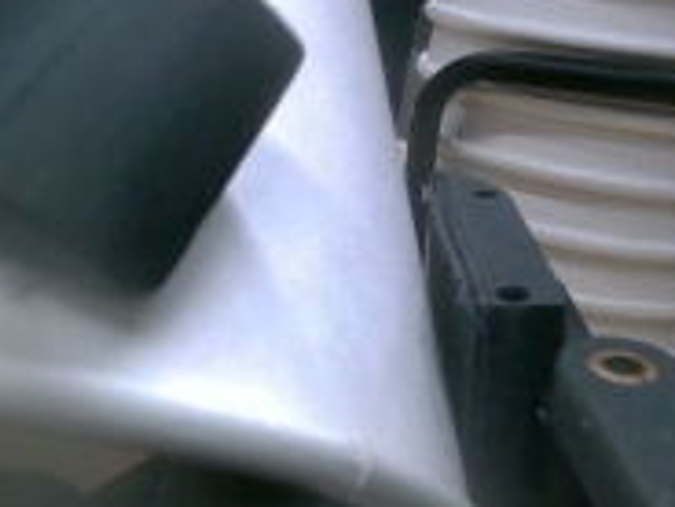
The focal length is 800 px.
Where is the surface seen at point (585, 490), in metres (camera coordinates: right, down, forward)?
(0.021, 0.020, 0.071)

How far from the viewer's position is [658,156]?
154mm

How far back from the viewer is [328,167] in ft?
0.239

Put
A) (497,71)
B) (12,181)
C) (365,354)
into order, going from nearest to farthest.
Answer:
1. (12,181)
2. (365,354)
3. (497,71)

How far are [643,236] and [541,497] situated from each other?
0.313ft

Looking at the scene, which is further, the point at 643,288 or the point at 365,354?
the point at 643,288

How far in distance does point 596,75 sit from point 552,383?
8.8 centimetres

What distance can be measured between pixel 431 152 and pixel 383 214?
0.092m

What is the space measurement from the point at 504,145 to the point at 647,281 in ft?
0.130

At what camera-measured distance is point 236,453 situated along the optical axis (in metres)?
0.054

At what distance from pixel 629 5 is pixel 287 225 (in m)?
0.108

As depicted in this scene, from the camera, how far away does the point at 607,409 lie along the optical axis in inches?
2.64

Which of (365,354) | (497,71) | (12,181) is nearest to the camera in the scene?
(12,181)

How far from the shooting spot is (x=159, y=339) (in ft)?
0.177

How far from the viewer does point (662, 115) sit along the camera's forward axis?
150 mm

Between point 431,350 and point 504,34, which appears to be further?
point 504,34

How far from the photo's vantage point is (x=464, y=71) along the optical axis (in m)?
0.156

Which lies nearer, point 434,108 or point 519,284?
point 519,284

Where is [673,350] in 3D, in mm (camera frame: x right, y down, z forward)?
(70, 20, 169)

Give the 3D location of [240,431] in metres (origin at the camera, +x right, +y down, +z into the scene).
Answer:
(-0.006, 0.012, 0.054)

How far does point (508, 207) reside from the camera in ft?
0.321

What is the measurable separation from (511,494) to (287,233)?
3.5 centimetres

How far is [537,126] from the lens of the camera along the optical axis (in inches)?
6.26
